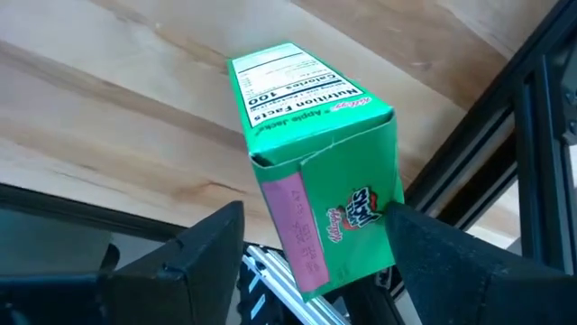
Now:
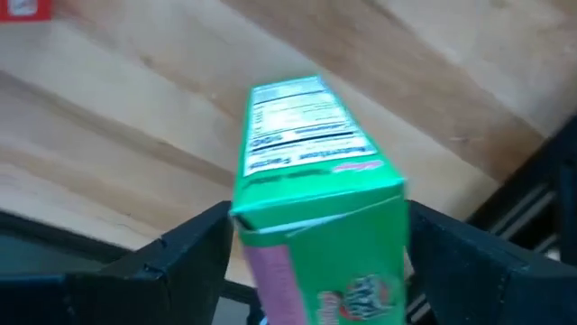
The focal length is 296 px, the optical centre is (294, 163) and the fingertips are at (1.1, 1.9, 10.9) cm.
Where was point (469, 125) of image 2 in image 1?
[430, 49]
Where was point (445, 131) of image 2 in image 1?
[406, 56]
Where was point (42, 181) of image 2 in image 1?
out of view
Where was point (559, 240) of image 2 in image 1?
[516, 169]
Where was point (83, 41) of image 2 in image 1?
out of view
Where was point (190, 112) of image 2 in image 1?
[135, 46]
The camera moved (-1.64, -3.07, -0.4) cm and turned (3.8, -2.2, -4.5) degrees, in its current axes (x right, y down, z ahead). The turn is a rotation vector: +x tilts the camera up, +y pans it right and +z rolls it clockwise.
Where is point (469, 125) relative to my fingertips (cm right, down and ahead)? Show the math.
Match in image 1: (430, 49)
Lens distortion: small
Without the rotation = (430, 49) rotated by (-3.8, 2.2, 4.5) degrees = (449, 80)
Disparity in y = 80 − 125 = -45 px
Pixels from centre = 80 − 163 = -83 px
Depth = (focal length × move down − pixels from centre × move ahead) / disparity = (296 × (-3.07) − (-83) × (-0.4)) / (-45) = (-908.72 − 33.2) / (-45) = -941.92 / (-45) = 20.9 cm
Right of the camera = (x − centre x) × depth / focal length = (469 − 294) × 20.9 / 296 = 12.4 cm
Down from the camera = (y − centre y) × depth / focal length = (125 − 163) × 20.9 / 296 = -2.7 cm
Offset = (right, down, depth) − fingertips = (12.4, -2.7, 20.9) − (1.1, 1.9, 10.9) = (11.3, -4.6, 10.0) cm
Between the fingers? no
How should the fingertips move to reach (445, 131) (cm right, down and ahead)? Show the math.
Match in image 1: (406, 56)
Lens distortion: small
Without the rotation = (406, 56) rotated by (-3.8, 2.2, 4.5) degrees = (424, 86)
Disparity in y = 86 − 131 = -45 px
Pixels from centre = 86 − 163 = -77 px
Depth = (focal length × move down − pixels from centre × move ahead) / disparity = (296 × (-3.07) − (-77) × (-0.4)) / (-45) = (-908.72 − 30.8) / (-45) = -939.52 / (-45) = 20.9 cm
Right of the camera = (x − centre x) × depth / focal length = (445 − 294) × 20.9 / 296 = 10.7 cm
Down from the camera = (y − centre y) × depth / focal length = (131 − 163) × 20.9 / 296 = -2.3 cm
Offset = (right, down, depth) − fingertips = (10.7, -2.3, 20.9) − (1.1, 1.9, 10.9) = (9.6, -4.2, 10.0) cm
Between the fingers? no
